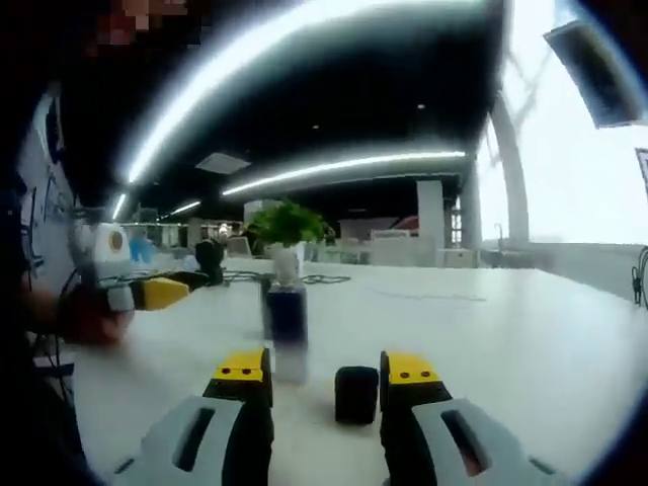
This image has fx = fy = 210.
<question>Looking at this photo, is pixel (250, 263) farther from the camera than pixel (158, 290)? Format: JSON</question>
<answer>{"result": true}</answer>
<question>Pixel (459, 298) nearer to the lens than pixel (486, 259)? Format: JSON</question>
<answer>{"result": true}</answer>
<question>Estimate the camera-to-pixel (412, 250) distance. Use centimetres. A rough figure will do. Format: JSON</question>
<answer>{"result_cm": 136}</answer>
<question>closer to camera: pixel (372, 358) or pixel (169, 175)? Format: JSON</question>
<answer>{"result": "pixel (372, 358)"}</answer>
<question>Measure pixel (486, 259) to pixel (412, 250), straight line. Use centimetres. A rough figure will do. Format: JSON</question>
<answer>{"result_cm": 114}</answer>
